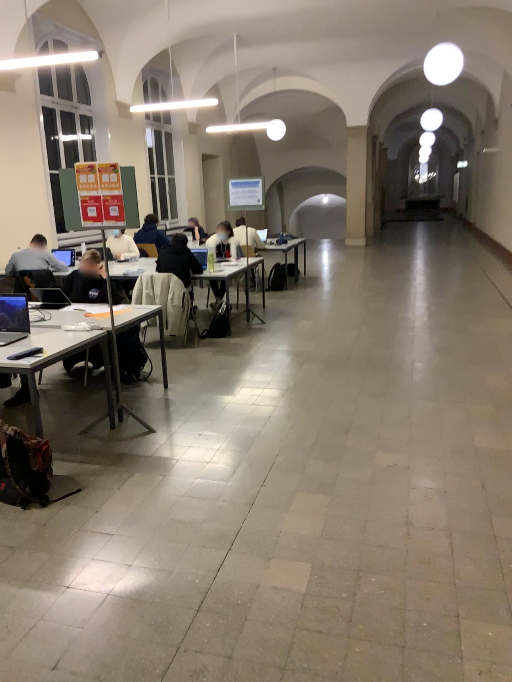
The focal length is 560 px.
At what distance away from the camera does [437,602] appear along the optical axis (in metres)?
2.28

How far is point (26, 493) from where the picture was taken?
3.10 metres

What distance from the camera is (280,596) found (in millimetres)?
2328

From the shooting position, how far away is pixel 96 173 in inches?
148

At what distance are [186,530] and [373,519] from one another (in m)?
0.94

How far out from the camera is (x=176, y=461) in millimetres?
3568

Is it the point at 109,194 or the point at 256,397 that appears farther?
the point at 256,397

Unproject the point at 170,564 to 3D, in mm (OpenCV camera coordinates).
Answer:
(-379, 1042, 2543)

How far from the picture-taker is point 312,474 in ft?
11.0

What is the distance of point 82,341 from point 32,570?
1.55 m

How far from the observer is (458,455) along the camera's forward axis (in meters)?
3.52

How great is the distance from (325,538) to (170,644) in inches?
35.9

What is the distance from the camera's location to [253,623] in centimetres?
219

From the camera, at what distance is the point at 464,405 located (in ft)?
14.2

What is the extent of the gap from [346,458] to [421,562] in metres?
1.05

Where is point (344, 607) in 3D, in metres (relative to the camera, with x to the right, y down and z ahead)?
(0.36, 1.10, 2.26)

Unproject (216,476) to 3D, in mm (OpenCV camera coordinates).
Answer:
(-231, 851, 3350)

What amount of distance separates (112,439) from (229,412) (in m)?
0.90

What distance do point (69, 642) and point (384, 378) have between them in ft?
11.2
